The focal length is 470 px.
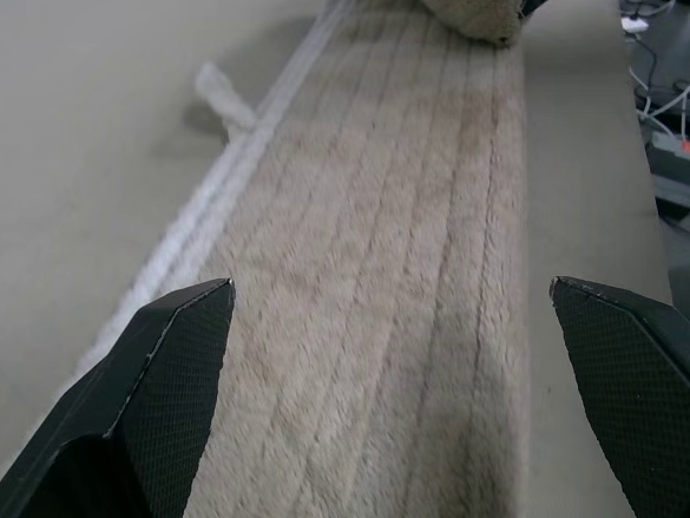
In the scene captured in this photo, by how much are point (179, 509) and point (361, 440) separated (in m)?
0.049

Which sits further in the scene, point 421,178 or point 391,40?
point 391,40

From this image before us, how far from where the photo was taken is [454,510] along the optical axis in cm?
9.9

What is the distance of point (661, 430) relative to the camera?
6.5 centimetres

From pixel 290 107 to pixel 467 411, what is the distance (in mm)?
145

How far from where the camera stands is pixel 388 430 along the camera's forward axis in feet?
0.366

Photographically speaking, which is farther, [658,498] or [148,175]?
[148,175]

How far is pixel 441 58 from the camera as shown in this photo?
0.780 feet

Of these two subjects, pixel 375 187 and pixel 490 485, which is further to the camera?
pixel 375 187

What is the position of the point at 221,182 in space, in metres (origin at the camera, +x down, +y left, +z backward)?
(-0.028, 0.045, -0.170)

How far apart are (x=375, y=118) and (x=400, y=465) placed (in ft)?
0.465

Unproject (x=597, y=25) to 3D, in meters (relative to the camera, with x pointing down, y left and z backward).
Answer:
(-0.147, -0.159, -0.283)

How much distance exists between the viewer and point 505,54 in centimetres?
24.6

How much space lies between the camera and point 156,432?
0.065m

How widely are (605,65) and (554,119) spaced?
0.237 ft

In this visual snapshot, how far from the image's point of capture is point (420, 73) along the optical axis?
0.227m

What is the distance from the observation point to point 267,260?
145 millimetres

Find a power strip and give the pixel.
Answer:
(683, 163)
